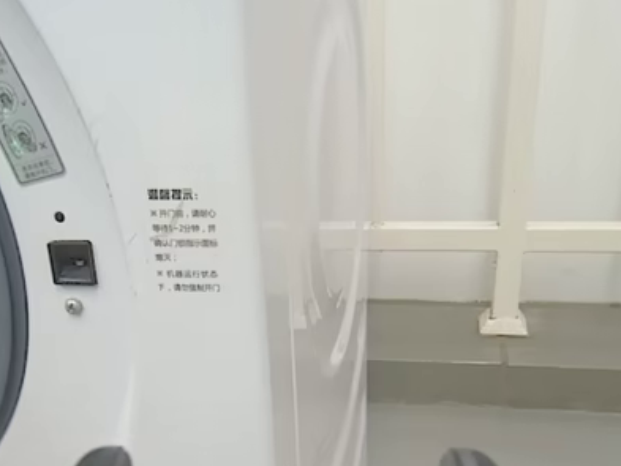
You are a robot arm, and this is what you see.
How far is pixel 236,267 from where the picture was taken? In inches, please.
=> 13.6
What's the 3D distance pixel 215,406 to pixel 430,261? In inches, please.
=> 41.1
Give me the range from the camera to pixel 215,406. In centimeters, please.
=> 36.5
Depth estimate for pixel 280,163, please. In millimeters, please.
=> 375
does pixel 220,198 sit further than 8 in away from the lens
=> Yes.
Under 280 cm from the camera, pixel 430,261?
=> Yes.
